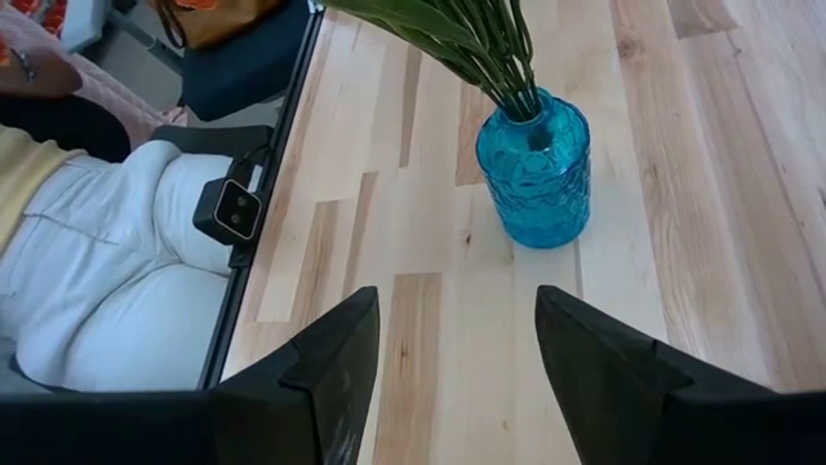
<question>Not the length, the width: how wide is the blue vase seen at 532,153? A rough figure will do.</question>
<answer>6 cm</answer>
